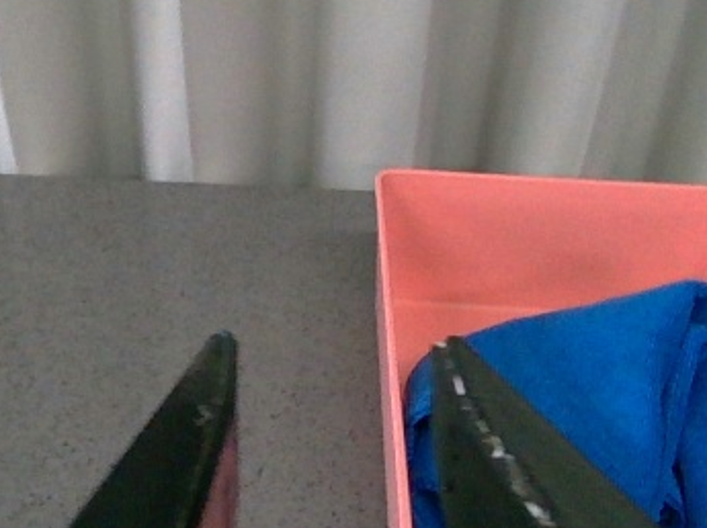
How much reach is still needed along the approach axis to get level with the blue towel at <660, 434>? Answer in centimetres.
18.9 cm
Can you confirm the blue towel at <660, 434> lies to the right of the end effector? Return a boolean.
True
